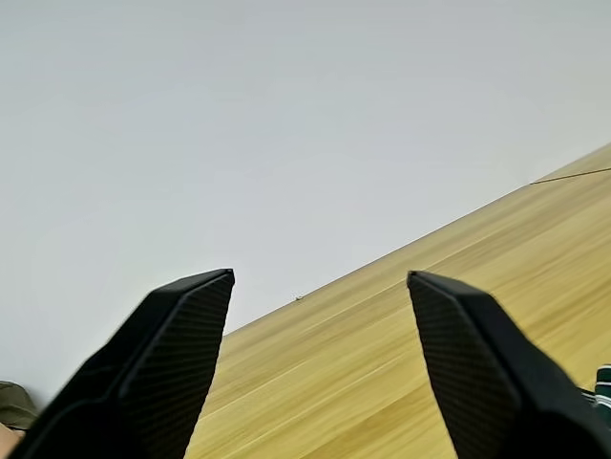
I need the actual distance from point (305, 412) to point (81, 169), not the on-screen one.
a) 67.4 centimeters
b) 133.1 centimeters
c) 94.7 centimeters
a) 67.4 centimeters
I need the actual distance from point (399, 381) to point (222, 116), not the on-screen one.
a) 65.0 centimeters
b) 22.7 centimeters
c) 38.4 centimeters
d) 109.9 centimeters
a) 65.0 centimeters
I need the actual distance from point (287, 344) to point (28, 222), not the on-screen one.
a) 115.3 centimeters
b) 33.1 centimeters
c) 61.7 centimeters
c) 61.7 centimeters
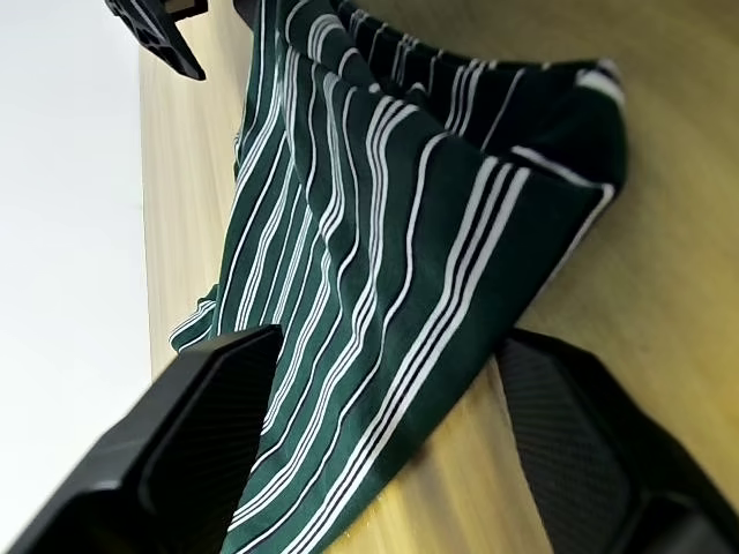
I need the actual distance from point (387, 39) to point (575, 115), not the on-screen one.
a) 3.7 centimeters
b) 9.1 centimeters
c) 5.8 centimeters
b) 9.1 centimeters
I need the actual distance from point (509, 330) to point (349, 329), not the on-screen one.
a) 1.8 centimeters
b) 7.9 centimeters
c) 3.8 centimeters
b) 7.9 centimeters
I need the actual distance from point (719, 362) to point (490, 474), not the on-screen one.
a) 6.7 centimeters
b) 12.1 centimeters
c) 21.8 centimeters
a) 6.7 centimeters
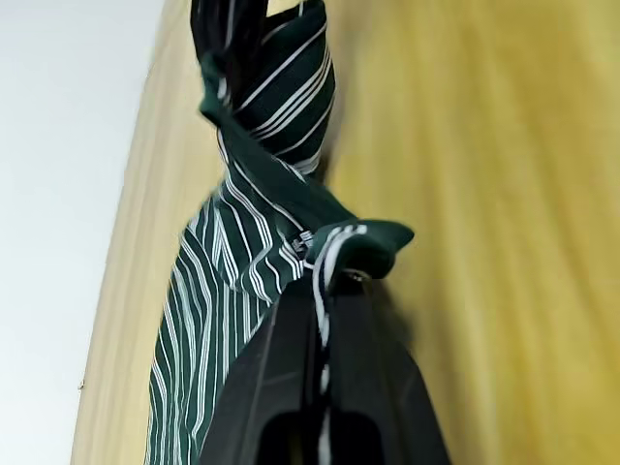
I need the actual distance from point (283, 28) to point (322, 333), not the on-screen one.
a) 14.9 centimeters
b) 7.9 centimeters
a) 14.9 centimeters
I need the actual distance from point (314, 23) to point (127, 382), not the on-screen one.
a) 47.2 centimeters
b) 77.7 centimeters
a) 47.2 centimeters
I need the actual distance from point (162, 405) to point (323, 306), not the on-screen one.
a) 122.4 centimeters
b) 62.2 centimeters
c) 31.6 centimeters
c) 31.6 centimeters
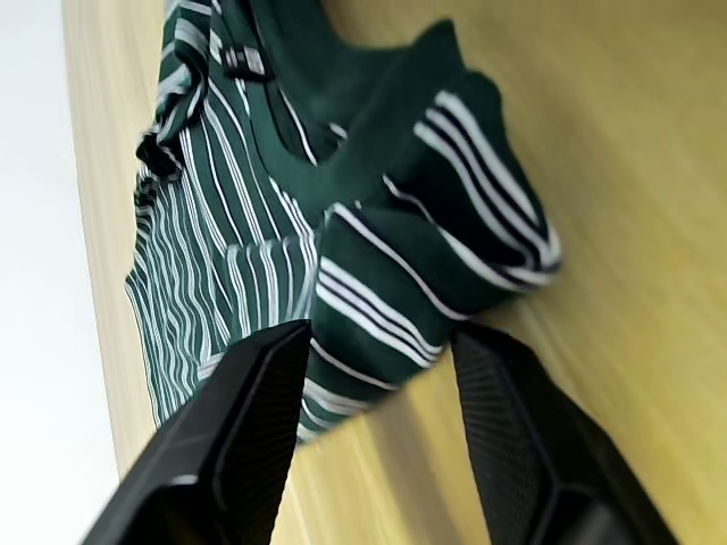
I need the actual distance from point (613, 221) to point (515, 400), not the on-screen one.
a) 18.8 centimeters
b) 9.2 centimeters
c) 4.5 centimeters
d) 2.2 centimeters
c) 4.5 centimeters
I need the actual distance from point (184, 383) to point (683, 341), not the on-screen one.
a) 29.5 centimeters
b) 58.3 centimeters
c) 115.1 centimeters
a) 29.5 centimeters
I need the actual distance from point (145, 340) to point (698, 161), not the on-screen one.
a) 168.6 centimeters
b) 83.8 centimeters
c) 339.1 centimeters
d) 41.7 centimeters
d) 41.7 centimeters
